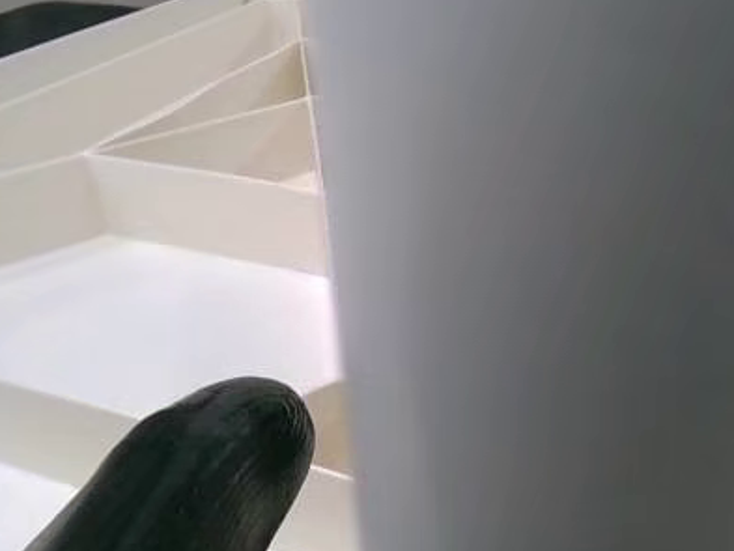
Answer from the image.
**Question:** Give me the range from the camera to the spot at (239, 492).
(a) 8 cm (b) 6 cm (c) 11 cm
**Answer:** (a) 8 cm

**Question:** Camera distance of the spot at (260, 447)?
(a) 8 cm (b) 5 cm
**Answer:** (a) 8 cm

**Question:** What's the z-distance of the spot at (204, 396) from the camera?
(a) 9 cm (b) 18 cm
**Answer:** (a) 9 cm

